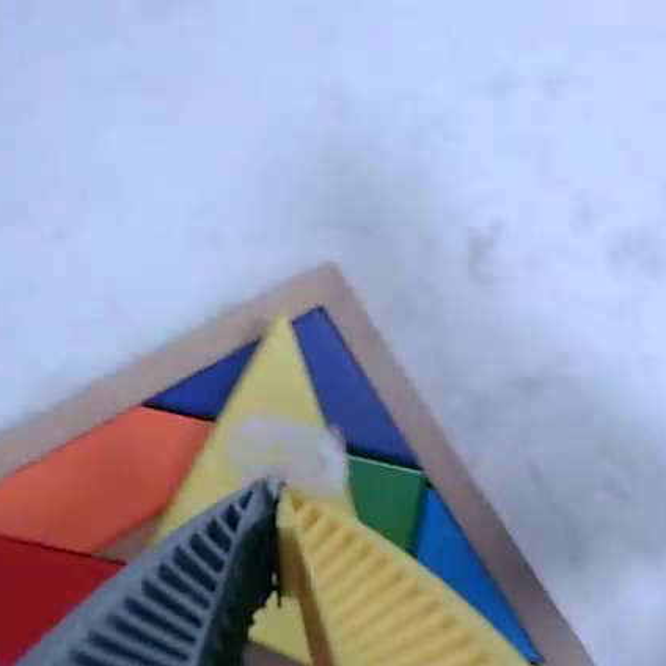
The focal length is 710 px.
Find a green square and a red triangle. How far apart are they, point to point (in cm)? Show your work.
Green square: at (385, 490), depth: about 16.7 cm
Red triangle: at (19, 588), depth: about 15.4 cm
Difference across the image: about 8.2 cm
Depth difference = 16.7 - 15.4 = 1.3 cm
Straight-line distance = sqrt(difference across the image^2 + depth difference^2) = sqrt(8.2^2 + 1.3^2) = 8.3 cm
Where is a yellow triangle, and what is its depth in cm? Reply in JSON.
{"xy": [274, 388], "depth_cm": 17.0}
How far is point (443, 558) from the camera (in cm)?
16.6
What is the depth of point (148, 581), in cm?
9.8
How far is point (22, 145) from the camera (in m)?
0.19
